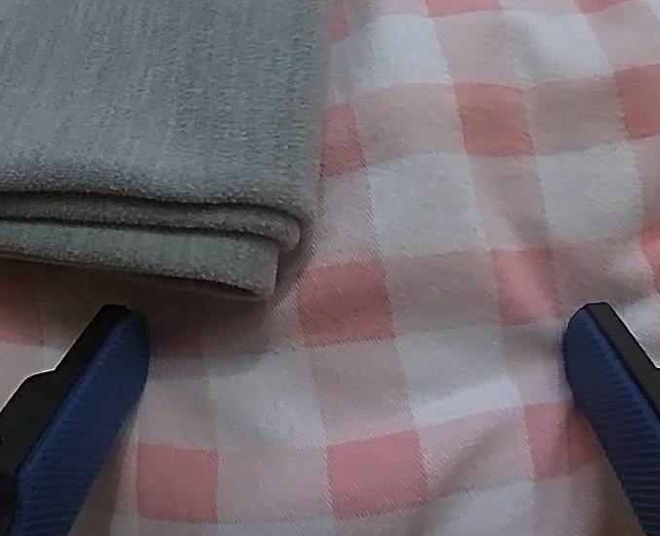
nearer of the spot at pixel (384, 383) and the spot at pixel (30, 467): the spot at pixel (30, 467)
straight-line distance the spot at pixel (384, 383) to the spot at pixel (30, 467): 61 millimetres
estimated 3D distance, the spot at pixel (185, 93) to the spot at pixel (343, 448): 68 millimetres
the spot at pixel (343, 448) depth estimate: 103 millimetres
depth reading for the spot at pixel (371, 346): 108 millimetres
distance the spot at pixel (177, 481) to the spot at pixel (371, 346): 44 millimetres
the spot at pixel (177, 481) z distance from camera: 104 millimetres
